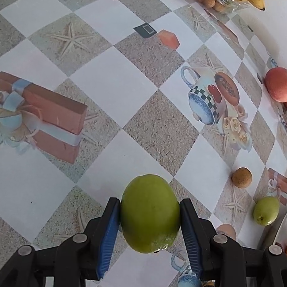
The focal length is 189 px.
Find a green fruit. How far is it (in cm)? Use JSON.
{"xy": [150, 212], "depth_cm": 9.8}
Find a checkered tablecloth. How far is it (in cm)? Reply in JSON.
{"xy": [27, 191], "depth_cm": 11.9}
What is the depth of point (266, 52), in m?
0.352
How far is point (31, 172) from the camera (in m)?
0.122
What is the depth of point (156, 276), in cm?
15.4
